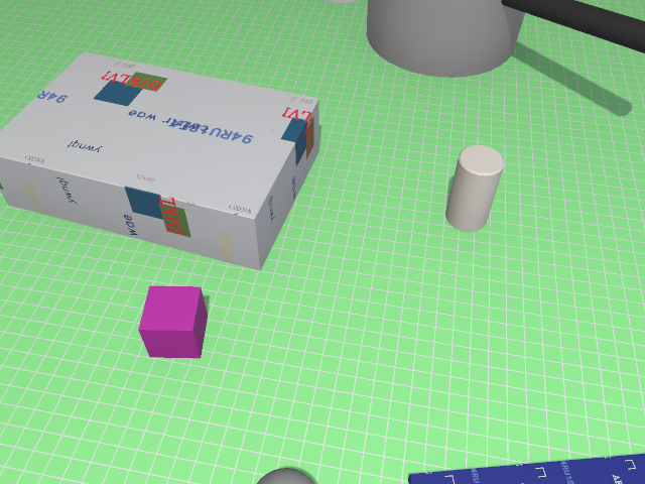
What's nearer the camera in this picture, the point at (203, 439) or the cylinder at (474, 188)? the point at (203, 439)
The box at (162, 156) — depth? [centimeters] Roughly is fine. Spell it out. forty-five centimetres
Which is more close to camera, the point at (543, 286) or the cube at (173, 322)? the cube at (173, 322)
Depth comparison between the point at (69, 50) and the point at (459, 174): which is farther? the point at (69, 50)
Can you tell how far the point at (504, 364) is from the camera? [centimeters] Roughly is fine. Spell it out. forty centimetres
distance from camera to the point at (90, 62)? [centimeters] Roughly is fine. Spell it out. fifty-three centimetres
